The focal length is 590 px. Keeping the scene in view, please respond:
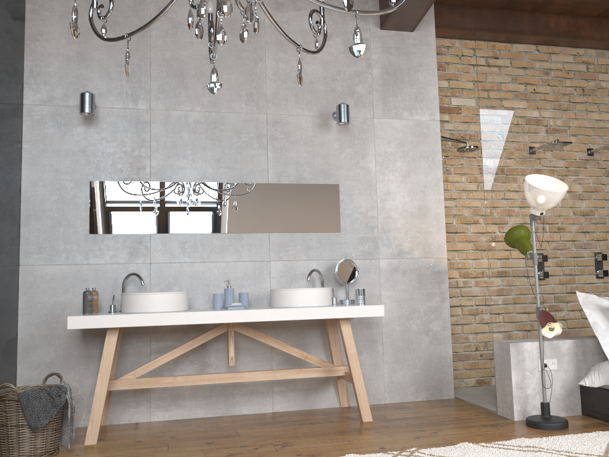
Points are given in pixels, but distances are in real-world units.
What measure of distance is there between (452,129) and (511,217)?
1409 millimetres

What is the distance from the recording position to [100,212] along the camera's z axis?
421 cm

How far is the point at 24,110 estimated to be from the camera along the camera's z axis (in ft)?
13.7

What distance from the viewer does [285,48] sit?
15.2 ft

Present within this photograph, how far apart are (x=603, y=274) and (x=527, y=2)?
211cm

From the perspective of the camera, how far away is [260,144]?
4525mm

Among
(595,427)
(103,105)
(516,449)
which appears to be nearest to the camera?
(516,449)

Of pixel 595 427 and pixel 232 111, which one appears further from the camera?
pixel 232 111

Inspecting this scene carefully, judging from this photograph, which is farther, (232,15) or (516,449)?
(232,15)

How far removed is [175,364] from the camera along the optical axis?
4.23 metres

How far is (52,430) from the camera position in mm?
3331

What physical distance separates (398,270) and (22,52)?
3.18 metres

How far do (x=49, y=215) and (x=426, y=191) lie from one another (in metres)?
2.84

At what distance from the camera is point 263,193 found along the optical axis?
448 cm

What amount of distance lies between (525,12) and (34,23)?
360 centimetres

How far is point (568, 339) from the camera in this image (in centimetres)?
402

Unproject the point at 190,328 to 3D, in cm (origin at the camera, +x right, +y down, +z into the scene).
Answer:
(-82, 72, 427)

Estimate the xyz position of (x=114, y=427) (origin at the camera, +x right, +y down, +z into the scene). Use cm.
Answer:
(-127, 133, 399)

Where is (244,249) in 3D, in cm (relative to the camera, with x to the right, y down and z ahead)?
(-45, 15, 442)

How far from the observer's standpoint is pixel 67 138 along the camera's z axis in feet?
13.9

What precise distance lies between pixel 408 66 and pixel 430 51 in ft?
0.84

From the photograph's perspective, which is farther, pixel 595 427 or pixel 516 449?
pixel 595 427

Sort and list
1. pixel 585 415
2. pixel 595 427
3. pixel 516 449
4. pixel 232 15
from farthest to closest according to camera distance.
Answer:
pixel 232 15, pixel 585 415, pixel 595 427, pixel 516 449
